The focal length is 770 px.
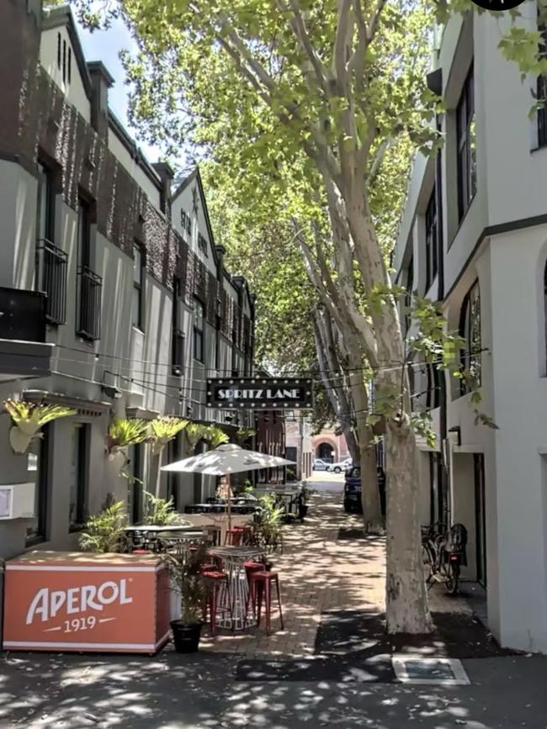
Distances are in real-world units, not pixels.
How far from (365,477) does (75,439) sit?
1126 centimetres

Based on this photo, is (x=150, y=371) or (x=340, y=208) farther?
(x=150, y=371)

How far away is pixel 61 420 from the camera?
33.3ft

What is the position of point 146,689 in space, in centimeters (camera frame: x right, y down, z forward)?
(-114, 292, 691)

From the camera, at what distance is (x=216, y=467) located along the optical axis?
13141mm

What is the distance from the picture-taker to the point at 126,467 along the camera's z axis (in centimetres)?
1295

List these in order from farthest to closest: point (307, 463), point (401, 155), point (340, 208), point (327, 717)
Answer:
point (307, 463) → point (401, 155) → point (340, 208) → point (327, 717)

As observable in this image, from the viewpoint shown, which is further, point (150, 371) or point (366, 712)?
point (150, 371)

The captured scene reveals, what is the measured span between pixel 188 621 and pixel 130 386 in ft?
19.1

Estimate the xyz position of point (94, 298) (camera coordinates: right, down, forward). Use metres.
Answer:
(-2.65, -0.98, 11.39)

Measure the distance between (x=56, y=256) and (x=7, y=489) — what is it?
3.25m

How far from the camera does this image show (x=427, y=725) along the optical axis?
6043mm

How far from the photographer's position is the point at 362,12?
863 cm

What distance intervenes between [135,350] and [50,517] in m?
4.57

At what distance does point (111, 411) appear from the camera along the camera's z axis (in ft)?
39.7

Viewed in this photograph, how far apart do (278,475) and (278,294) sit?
14.9 m

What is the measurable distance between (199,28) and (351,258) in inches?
180

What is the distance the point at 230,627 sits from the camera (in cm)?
929

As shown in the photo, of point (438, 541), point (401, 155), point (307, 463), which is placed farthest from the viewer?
point (307, 463)

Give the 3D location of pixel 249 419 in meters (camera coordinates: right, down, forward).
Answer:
(-0.91, 2.07, 29.12)

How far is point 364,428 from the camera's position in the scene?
66.8ft

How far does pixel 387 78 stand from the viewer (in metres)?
14.5

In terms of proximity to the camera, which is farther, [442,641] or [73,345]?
[73,345]
